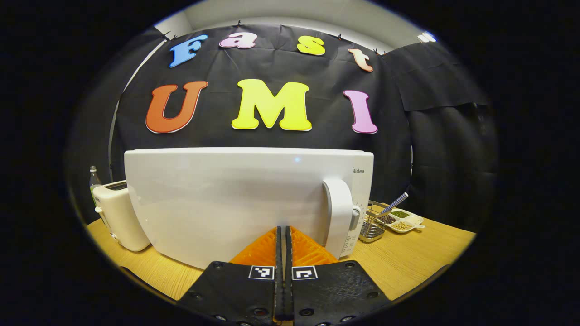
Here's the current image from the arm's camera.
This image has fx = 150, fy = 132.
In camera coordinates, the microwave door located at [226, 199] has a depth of 137 mm.
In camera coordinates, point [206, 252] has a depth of 137 mm.
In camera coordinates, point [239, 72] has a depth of 538 mm.
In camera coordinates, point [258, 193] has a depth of 144 mm.
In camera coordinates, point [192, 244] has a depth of 132 mm.
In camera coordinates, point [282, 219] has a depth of 151 mm.
